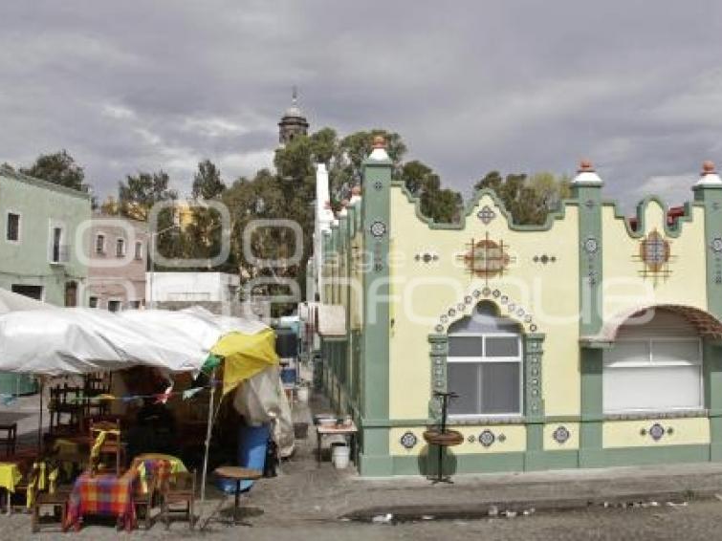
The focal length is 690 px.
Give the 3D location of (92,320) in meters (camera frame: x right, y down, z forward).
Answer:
(-3.75, 0.70, 9.60)

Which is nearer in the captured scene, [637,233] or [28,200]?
[637,233]

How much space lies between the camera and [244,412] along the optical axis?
11.5 meters

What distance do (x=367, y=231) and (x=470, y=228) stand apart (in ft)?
6.19

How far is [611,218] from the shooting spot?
12.8 m

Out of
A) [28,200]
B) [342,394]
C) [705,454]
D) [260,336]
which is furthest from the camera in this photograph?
[28,200]

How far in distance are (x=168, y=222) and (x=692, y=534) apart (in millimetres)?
49102

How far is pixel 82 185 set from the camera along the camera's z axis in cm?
5956

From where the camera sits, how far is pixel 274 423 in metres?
12.3

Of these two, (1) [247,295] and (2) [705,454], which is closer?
(2) [705,454]

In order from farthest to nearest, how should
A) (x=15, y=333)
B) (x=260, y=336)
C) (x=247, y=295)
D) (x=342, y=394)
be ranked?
(x=247, y=295)
(x=342, y=394)
(x=260, y=336)
(x=15, y=333)

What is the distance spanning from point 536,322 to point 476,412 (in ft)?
6.33

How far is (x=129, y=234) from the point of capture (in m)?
37.8

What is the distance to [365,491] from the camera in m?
11.0

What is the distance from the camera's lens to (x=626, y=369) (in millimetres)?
12983

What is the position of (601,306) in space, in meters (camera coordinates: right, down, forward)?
(4.37, 0.65, 12.70)

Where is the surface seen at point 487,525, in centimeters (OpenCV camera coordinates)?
(176, 356, 974)

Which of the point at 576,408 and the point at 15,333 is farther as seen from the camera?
the point at 576,408

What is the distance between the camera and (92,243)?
3318 centimetres

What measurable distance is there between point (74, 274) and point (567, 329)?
24.8 m

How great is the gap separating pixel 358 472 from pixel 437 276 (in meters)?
3.67

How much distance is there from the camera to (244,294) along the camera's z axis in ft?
153

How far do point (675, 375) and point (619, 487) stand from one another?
2.99 m
